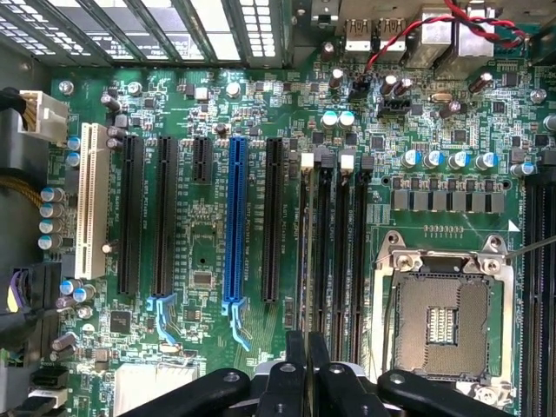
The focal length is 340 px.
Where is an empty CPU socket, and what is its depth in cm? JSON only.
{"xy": [443, 321], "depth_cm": 18.9}
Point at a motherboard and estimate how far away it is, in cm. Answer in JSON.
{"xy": [208, 251], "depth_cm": 19.8}
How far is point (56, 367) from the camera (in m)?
0.20
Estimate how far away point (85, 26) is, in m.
0.16
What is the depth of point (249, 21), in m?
0.15
